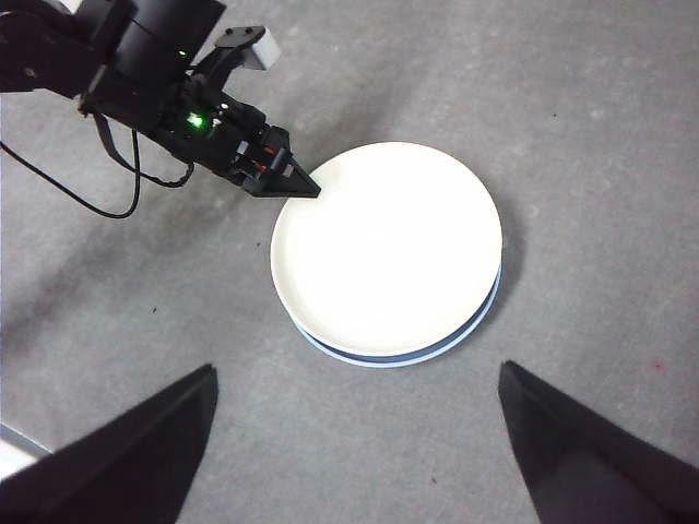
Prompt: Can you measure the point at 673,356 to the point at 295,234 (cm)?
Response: 33.0

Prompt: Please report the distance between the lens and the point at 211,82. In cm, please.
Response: 37.6

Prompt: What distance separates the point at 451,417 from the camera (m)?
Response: 0.390

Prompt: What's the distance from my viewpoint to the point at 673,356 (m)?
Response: 0.381

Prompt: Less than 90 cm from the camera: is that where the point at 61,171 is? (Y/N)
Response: Y

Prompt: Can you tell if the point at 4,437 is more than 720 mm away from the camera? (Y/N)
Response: N

